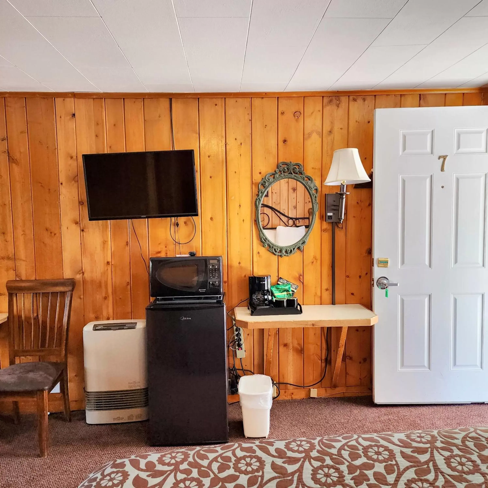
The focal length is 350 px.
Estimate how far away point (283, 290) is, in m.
2.443
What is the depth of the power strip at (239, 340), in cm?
259.6
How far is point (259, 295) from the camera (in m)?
2.420
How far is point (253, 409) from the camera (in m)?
2.170
